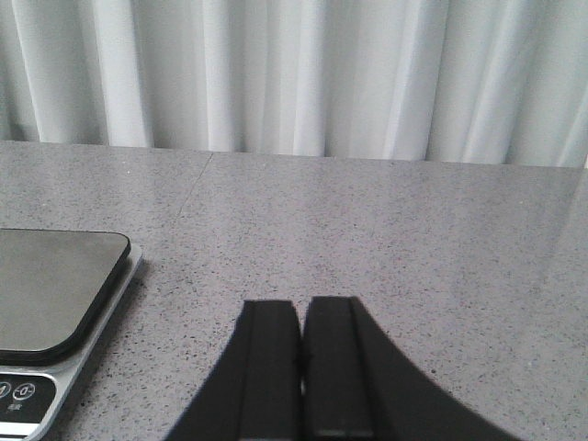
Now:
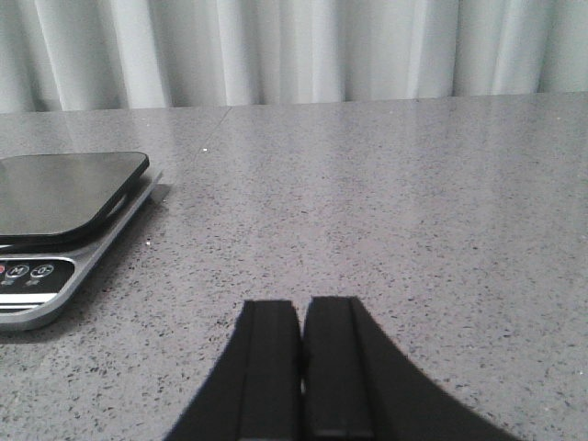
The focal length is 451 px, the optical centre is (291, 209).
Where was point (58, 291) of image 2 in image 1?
[41, 420]
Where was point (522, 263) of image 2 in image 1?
[473, 393]
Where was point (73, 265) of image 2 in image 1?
[54, 384]
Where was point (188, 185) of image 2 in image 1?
[167, 262]
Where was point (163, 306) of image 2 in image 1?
[139, 430]
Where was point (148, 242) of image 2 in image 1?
[126, 340]
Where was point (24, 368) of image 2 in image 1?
out of view
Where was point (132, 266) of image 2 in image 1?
[110, 373]
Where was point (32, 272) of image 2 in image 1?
[14, 392]
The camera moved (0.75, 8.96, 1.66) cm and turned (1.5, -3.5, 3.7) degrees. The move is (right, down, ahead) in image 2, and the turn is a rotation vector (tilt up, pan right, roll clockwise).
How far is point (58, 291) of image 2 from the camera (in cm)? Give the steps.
Same point in image 1: (41, 420)
Lens distortion: small
Corrected for the turn = (41, 420) rotated by (-1.5, 3.5, -3.7) degrees = (87, 443)
Disparity in y = 443 - 291 = 152 px
Pixels from centre = 443 - 209 = 234 px
Depth = (focal length * move down - pixels from centre * move ahead) / disparity = (451 * 8.96 - 234 * 1.66) / 152 = (4040.96 - 388.44) / 152 = 3652.52 / 152 = 24.0 cm
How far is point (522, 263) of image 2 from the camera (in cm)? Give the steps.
Same point in image 1: (473, 393)
Lens distortion: small
Corrected for the turn = (473, 393) rotated by (-1.5, 3.5, -3.7) degrees = (521, 399)
Disparity in y = 399 - 263 = 136 px
Pixels from centre = 399 - 209 = 190 px
Depth = (focal length * move down - pixels from centre * move ahead) / disparity = (451 * 8.96 - 190 * 1.66) / 136 = (4040.96 - 315.4) / 136 = 3725.56 / 136 = 27.4 cm
